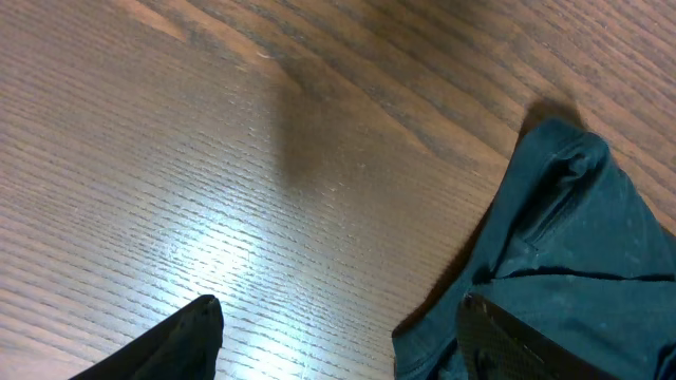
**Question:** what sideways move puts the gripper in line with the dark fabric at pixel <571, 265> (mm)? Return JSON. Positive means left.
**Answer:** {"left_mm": -145}

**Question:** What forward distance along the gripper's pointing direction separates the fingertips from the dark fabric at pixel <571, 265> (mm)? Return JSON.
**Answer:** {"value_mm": 100}

